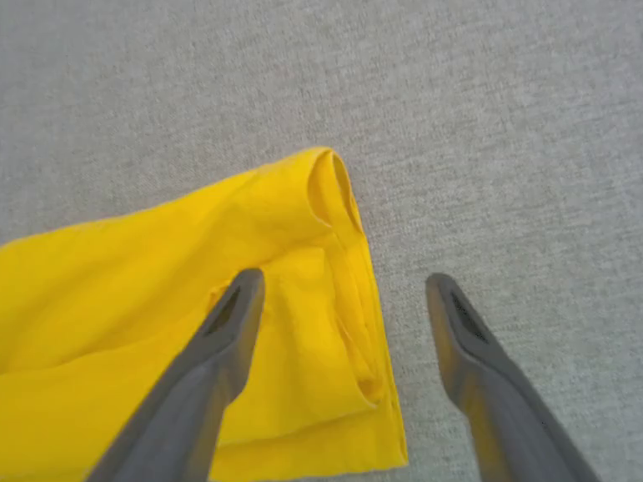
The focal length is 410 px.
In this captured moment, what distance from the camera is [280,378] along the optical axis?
0.365ft

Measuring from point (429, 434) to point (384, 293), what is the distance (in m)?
0.041

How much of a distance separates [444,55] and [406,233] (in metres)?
0.060

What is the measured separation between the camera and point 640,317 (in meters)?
0.109

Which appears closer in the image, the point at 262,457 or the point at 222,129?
the point at 262,457

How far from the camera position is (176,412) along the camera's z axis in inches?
2.58

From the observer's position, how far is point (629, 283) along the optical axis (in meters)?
0.111

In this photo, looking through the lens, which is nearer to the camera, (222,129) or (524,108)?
(524,108)

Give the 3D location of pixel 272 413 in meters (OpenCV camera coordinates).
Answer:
(-0.013, 0.048, 0.113)

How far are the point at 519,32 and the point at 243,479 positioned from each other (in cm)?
16.5

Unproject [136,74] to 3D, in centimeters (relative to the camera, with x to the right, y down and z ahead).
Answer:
(-7.4, -6.6, 16.5)

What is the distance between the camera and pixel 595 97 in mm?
119

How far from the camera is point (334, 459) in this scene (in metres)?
0.119

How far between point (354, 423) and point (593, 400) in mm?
65

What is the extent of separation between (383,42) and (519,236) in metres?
0.078

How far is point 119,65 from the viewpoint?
0.169 m

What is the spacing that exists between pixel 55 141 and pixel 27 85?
37 millimetres

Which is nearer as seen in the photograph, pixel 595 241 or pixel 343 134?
pixel 595 241

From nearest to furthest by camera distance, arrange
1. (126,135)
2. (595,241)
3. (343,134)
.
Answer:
(595,241) < (343,134) < (126,135)

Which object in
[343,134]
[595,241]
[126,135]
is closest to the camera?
[595,241]

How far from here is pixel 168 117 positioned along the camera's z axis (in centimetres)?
15.6

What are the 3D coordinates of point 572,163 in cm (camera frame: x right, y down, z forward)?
(7.3, -2.3, 11.8)

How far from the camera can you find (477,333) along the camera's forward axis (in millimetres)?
84
